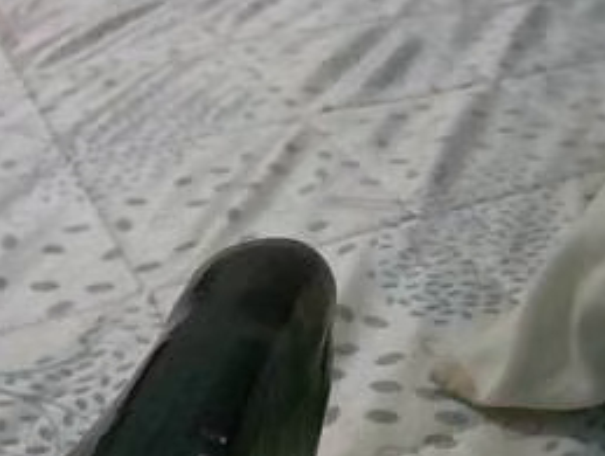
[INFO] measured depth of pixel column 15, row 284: 336 millimetres
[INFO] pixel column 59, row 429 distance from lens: 271 millimetres
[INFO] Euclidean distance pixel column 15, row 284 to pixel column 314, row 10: 297 millimetres
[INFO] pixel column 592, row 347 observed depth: 226 millimetres
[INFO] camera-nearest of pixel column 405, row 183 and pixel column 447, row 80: pixel column 405, row 183
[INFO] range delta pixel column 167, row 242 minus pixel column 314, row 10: -220 millimetres
